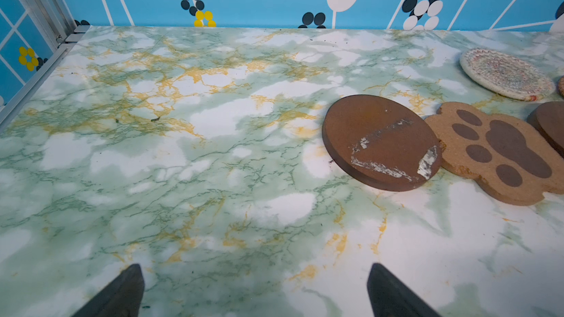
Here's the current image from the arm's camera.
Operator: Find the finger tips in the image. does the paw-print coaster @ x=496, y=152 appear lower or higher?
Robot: higher
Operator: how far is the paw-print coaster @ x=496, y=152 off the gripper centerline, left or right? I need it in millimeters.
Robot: 241 millimeters right
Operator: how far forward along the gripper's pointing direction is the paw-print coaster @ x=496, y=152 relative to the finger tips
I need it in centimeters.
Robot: ~13.6 centimeters
